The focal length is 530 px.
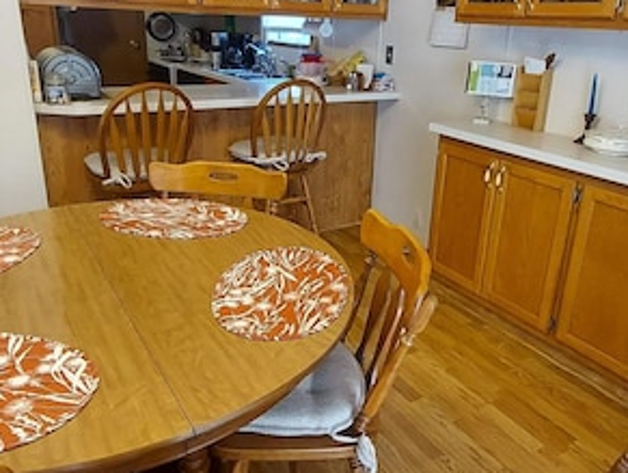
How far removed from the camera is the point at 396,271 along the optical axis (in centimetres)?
132

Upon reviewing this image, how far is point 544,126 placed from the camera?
2557 millimetres

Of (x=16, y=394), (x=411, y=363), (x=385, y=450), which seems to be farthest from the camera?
(x=411, y=363)

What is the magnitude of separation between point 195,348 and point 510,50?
2.37 meters

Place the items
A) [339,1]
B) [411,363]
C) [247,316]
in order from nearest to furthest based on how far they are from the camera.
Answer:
[247,316] → [411,363] → [339,1]

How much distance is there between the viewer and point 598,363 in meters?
2.11

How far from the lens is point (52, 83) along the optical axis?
2511 millimetres

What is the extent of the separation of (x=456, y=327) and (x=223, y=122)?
5.57 feet

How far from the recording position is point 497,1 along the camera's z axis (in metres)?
2.30

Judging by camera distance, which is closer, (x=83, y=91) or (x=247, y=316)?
(x=247, y=316)

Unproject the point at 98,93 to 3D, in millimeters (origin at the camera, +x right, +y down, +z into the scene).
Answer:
(-1059, -716, 2685)

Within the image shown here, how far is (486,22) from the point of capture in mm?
2398

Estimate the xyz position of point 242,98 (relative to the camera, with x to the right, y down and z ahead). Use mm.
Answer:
(-373, -755, 2880)

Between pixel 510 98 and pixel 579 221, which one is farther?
pixel 510 98

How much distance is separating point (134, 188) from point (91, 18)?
12.1ft

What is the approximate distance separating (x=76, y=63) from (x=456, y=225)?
200 centimetres

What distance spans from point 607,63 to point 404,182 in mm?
1470

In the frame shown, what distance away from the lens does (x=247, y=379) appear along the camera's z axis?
3.17 ft

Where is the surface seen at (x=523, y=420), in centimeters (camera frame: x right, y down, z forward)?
(79, 68, 198)

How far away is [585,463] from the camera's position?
1.78 metres

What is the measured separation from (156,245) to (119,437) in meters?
0.72

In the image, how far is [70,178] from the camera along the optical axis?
2714 millimetres

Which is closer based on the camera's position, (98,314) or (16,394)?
(16,394)
